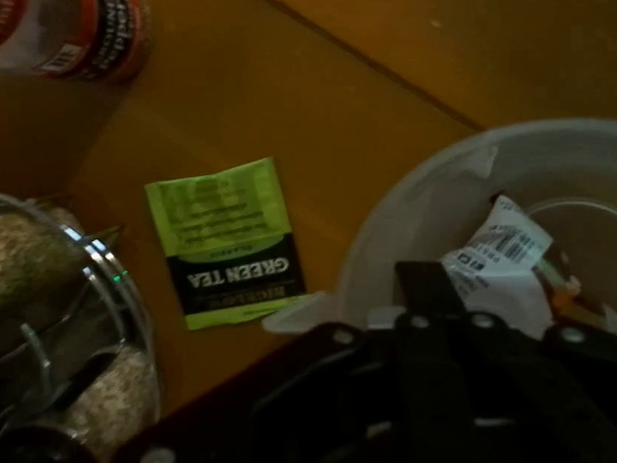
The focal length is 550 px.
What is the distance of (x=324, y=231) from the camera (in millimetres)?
265

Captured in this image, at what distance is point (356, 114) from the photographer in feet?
0.83

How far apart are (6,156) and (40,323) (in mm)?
87

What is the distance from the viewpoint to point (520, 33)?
234mm

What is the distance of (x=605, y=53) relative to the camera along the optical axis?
23.1 centimetres

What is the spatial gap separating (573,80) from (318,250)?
13.6cm

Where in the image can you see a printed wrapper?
(506,277)

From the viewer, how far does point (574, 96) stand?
23.6cm

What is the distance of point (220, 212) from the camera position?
0.27 metres

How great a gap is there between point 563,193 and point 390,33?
0.335ft

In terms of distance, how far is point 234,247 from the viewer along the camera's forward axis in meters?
0.27

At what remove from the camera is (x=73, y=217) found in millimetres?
261

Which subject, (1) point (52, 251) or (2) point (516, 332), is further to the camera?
(1) point (52, 251)

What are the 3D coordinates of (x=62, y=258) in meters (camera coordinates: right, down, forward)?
(-0.107, 0.012, 0.244)

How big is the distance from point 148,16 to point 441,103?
5.51 inches

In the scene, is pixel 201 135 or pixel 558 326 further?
pixel 201 135

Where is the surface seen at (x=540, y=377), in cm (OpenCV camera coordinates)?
(4.2, 2.6, 9.8)
